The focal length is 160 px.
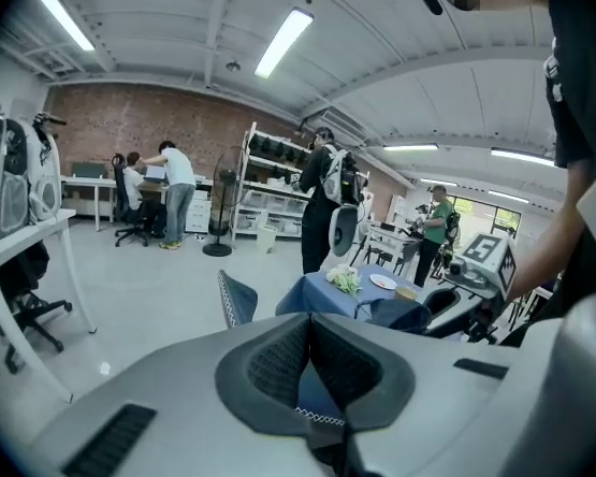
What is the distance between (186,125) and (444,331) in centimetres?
385.5

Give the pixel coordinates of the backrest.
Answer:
(235, 295)

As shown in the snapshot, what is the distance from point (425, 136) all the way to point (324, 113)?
7.407 feet

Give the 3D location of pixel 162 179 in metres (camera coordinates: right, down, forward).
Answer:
(-2.240, -0.944, 2.184)

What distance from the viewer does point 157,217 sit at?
2022mm

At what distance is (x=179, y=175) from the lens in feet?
5.61

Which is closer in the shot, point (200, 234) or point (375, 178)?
point (200, 234)

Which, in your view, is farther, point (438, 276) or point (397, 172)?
point (397, 172)

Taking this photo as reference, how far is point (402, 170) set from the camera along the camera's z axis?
467.8cm

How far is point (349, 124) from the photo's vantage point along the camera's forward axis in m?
2.92

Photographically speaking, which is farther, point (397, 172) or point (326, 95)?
point (397, 172)

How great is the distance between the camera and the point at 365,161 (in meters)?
4.47

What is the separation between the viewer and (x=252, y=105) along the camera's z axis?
2696mm

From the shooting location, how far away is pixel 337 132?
327.3 centimetres

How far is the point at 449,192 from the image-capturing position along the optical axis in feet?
15.00

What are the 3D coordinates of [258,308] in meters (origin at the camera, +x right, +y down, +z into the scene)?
(-0.372, 0.652, 1.433)

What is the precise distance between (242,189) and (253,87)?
213.7cm

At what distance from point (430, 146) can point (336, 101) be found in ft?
6.62
